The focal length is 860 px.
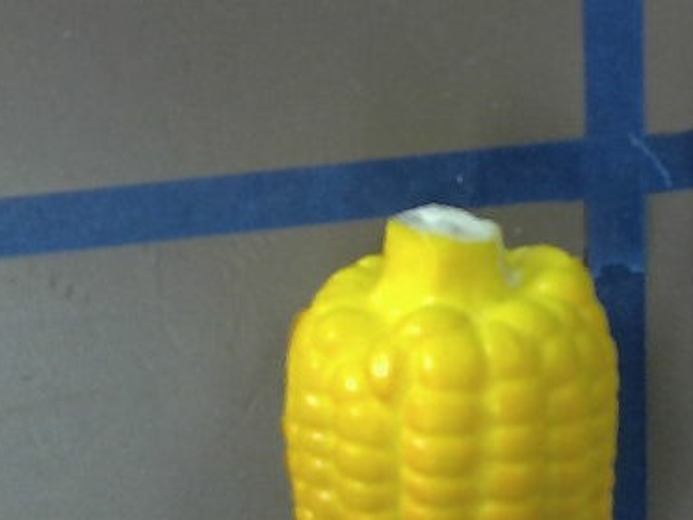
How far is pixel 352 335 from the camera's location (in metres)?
0.118

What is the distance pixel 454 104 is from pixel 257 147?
0.034 m

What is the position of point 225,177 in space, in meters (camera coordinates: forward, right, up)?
(0.150, -0.021, 0.014)

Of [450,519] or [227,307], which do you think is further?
[227,307]

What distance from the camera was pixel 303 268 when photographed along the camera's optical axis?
0.154 m

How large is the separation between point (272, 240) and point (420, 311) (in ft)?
0.145

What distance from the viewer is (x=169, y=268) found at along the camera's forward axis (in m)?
0.154

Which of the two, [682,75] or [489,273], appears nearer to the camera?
[489,273]

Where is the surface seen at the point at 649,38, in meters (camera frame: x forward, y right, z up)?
(0.144, 0.051, 0.037)

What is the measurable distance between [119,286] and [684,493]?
11.5cm

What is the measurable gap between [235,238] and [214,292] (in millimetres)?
11

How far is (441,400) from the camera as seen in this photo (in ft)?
0.362

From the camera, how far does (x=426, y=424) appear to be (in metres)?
0.111

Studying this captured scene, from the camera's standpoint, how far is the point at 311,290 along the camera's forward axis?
15.5 centimetres

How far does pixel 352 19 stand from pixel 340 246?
3.8cm

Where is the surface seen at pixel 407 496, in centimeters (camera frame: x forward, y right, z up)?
(11.4, 0.8, -3.2)

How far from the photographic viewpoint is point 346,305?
12.3cm

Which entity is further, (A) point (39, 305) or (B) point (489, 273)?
(A) point (39, 305)

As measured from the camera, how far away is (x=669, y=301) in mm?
156

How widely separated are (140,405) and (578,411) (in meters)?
0.084

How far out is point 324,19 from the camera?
0.473 feet
